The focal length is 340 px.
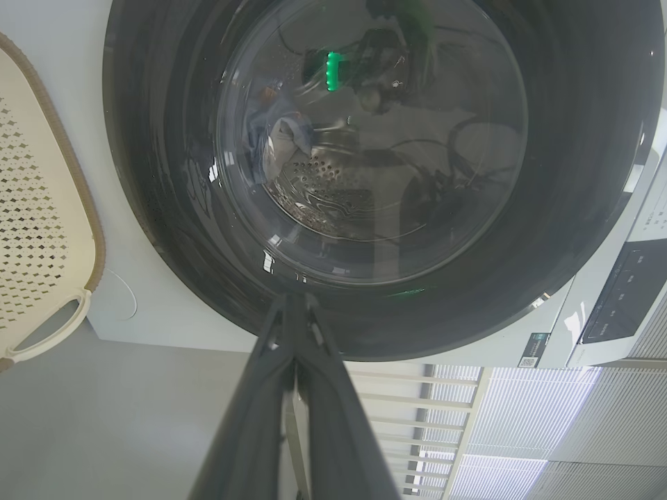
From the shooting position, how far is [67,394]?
1.548 ft

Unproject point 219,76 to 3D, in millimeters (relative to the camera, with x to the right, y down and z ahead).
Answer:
(-102, -156, 291)

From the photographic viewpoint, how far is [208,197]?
33.4 cm

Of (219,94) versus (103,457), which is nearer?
(219,94)

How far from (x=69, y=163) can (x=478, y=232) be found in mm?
441

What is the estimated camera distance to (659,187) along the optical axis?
31.7 cm

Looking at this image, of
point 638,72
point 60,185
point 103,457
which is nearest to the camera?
point 638,72

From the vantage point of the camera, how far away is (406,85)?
307 millimetres

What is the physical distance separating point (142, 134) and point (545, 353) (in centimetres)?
51.0

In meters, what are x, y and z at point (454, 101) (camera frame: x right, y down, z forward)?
(0.106, -0.131, 0.305)

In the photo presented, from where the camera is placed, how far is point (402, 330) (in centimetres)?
38.6

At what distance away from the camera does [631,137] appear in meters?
0.257

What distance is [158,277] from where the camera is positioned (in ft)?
1.418

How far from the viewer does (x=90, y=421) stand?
0.513 meters

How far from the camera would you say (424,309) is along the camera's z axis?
375 millimetres

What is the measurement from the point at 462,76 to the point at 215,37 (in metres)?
0.209

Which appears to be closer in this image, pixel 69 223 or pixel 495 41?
pixel 495 41

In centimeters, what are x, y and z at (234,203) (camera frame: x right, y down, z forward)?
(-10.7, -5.0, 35.9)

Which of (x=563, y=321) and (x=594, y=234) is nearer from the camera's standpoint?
(x=594, y=234)

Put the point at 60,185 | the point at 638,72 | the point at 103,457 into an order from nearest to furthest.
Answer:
the point at 638,72
the point at 60,185
the point at 103,457

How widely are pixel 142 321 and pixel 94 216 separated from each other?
0.178 m

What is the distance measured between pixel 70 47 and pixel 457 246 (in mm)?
422

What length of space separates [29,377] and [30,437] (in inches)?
3.16
